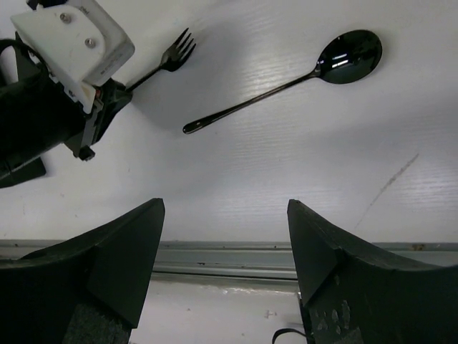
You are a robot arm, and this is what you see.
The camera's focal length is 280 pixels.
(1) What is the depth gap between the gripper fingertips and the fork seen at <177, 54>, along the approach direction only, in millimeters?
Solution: 201
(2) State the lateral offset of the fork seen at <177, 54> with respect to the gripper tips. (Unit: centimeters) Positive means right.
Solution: -5.7
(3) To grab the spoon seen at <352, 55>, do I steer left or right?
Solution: right
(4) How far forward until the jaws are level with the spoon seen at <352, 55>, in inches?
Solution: 5.1
